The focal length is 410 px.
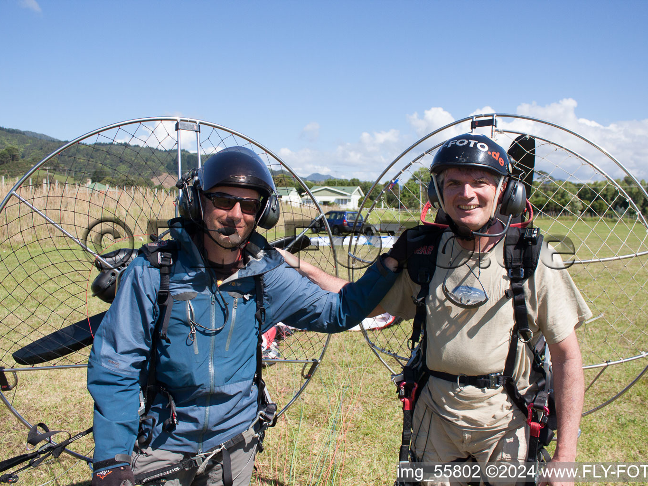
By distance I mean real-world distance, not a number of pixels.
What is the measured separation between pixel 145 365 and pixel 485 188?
76.2 inches

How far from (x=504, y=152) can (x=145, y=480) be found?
2.48 metres

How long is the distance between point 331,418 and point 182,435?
111 inches

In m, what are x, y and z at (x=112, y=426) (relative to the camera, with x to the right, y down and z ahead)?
(-0.94, 0.82, 1.85)

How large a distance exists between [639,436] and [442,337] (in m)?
3.94

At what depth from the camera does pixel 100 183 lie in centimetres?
367

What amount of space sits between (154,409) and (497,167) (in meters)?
2.13

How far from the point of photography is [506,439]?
2.20 metres

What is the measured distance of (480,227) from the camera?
2.12 meters

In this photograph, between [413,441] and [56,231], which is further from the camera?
[56,231]

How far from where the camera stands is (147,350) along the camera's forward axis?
6.53 ft

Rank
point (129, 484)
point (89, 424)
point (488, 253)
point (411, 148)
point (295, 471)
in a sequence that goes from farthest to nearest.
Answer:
point (89, 424) → point (295, 471) → point (411, 148) → point (488, 253) → point (129, 484)

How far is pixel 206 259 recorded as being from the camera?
220 cm

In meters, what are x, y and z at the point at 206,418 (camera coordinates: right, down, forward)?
(-0.60, 0.90, 2.13)

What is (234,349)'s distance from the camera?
7.13 feet

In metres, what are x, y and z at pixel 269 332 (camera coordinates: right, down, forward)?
(-0.80, 1.34, 6.16)

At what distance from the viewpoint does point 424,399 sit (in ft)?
7.66

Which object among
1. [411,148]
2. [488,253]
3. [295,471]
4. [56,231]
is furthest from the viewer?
[56,231]

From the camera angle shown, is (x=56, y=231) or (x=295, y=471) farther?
(x=56, y=231)

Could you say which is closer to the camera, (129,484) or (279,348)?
(129,484)

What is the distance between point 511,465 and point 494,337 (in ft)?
2.27

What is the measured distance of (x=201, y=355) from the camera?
208 centimetres

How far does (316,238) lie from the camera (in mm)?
3667
